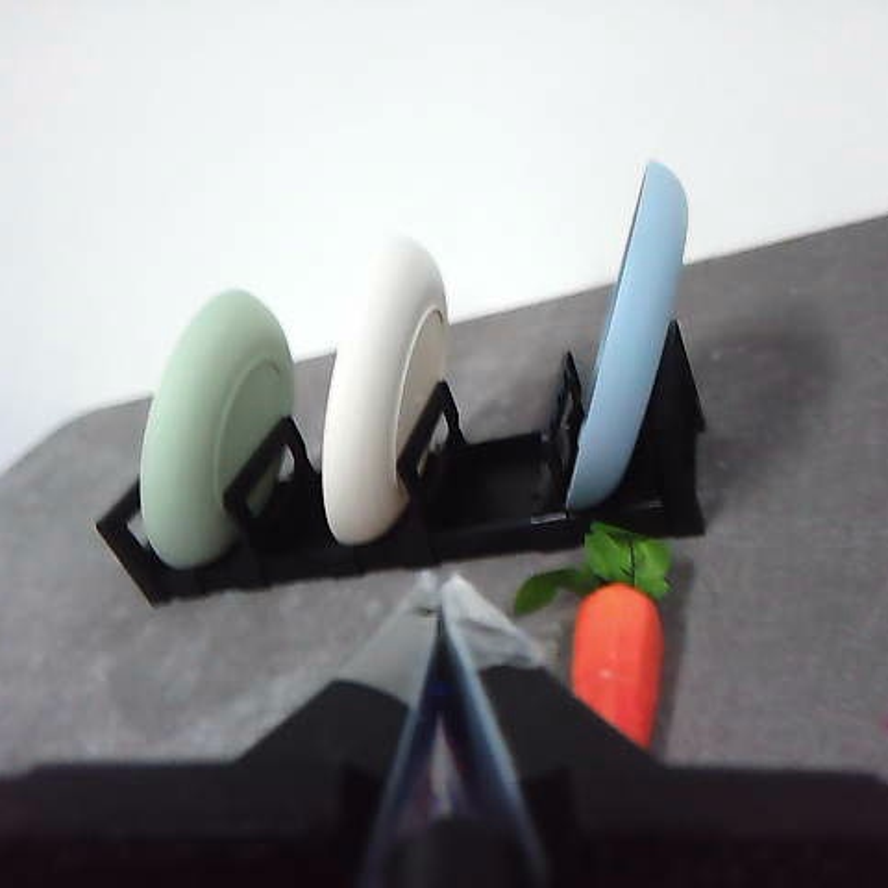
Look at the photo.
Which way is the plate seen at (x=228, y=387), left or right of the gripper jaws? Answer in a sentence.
To bring the tool in line with the plate seen at (x=228, y=387), nudge it left.
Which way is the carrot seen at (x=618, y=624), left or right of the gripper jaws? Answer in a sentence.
To bring the tool in line with the carrot seen at (x=618, y=624), nudge it right.
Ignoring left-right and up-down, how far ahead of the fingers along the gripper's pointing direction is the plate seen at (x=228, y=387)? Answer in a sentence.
The axial distance from the jaws to the plate seen at (x=228, y=387) is 39.1 cm.
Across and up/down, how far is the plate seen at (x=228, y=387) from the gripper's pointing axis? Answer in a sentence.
The in-plane displacement from the gripper axis to the plate seen at (x=228, y=387) amounts to 13.5 cm to the left and 8.7 cm down.
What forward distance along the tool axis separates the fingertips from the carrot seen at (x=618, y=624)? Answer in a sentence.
Projected onto the approach axis, the distance from the fingertips to the carrot seen at (x=618, y=624) comes to 20.7 cm.
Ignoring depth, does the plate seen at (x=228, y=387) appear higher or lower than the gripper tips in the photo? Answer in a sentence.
The plate seen at (x=228, y=387) is higher in the photo.
